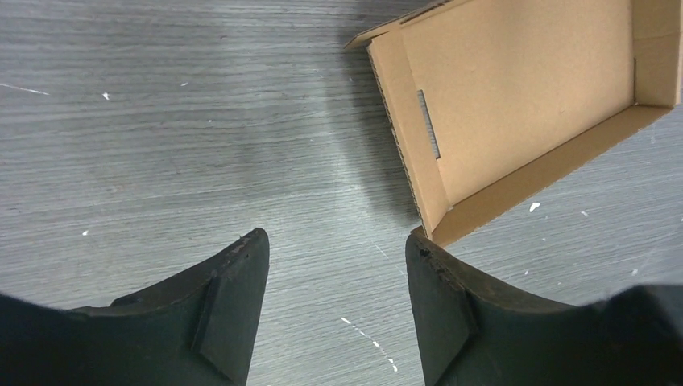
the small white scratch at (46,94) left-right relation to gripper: left
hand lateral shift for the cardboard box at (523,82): right: 134 mm
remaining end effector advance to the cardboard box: 141 mm
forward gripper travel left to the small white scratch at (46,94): 58 mm
